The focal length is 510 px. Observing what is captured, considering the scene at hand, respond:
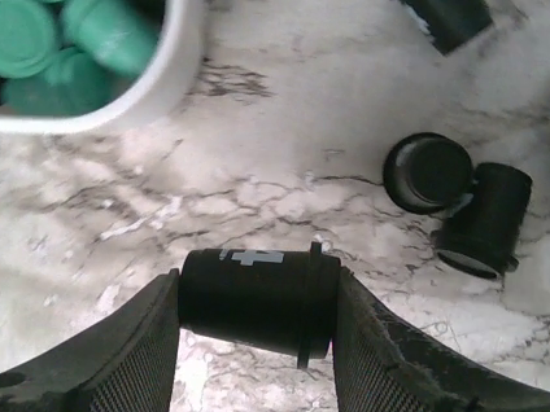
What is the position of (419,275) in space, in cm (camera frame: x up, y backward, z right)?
(-3.2, -23.6, 6.7)

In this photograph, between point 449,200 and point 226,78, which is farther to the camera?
point 226,78

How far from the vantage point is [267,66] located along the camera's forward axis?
0.250m

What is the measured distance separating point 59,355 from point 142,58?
17.6cm

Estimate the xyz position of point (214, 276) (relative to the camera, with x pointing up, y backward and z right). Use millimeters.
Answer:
(-20, -140, -17)

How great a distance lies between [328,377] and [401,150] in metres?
0.111

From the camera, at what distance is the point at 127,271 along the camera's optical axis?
10.12 inches

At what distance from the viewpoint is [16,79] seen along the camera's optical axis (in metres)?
0.234

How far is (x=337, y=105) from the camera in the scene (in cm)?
24.4

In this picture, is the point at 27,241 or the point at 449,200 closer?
the point at 449,200

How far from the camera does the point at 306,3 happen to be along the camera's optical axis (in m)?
0.248

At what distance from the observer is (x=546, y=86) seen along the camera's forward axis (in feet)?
0.756

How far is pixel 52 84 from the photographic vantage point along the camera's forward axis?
0.226 metres

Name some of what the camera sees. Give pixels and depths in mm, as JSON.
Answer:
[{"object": "marble-patterned desk", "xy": [42, 237], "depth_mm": 265}, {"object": "black tapered plastic coffee capsule", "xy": [258, 307], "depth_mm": 135}, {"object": "white plastic rectangular storage basket", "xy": [186, 29], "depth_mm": 198}]

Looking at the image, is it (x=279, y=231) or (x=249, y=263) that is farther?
(x=279, y=231)

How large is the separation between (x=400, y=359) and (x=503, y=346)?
6.76 inches

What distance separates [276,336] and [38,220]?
18.2cm

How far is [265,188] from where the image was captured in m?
0.248
